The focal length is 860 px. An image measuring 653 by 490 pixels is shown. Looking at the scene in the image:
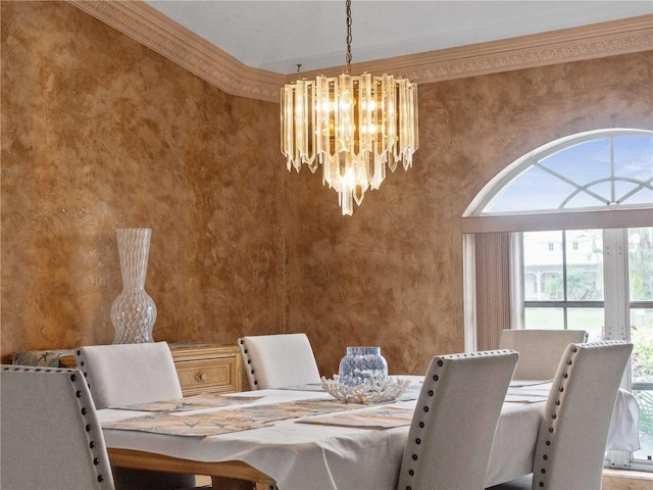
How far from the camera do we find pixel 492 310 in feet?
18.6

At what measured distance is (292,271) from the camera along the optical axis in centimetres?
640

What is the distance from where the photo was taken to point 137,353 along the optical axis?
3.47m

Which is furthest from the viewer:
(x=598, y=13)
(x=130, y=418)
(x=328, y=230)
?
(x=328, y=230)

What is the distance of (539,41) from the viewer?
17.7 feet

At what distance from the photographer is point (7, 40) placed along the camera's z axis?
4562mm

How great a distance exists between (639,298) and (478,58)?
184 centimetres

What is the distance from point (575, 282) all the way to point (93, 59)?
326 centimetres

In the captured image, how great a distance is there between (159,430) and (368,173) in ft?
5.27

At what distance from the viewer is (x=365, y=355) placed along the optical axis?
3.41 m

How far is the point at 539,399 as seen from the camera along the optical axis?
3.25 m

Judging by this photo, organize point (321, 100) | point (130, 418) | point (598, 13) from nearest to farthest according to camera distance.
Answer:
point (130, 418), point (321, 100), point (598, 13)

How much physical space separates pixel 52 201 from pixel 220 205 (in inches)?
57.1

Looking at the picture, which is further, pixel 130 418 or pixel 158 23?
pixel 158 23

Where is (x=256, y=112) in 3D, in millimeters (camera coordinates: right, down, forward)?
(-511, -966, 6297)

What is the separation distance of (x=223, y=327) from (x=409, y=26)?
238 cm

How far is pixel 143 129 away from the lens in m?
5.43

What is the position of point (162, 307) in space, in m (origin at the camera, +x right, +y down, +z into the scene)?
(-1.05, 0.40, 5.52)

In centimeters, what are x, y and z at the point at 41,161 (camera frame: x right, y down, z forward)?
(-157, -46, 475)

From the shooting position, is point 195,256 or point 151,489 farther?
point 195,256

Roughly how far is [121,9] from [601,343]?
3472 mm

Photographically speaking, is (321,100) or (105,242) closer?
(321,100)

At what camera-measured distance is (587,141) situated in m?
5.39
